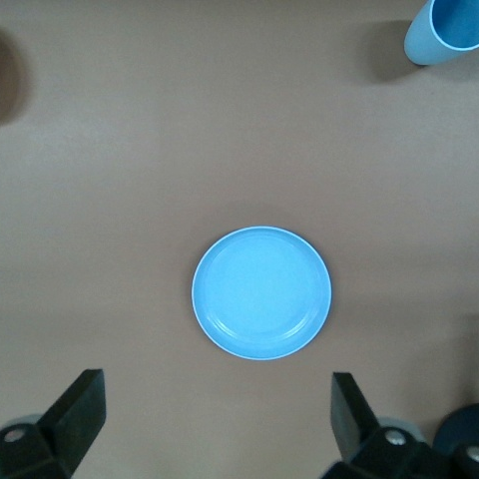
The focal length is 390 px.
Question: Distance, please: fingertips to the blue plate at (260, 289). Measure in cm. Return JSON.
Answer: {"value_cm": 40.4}

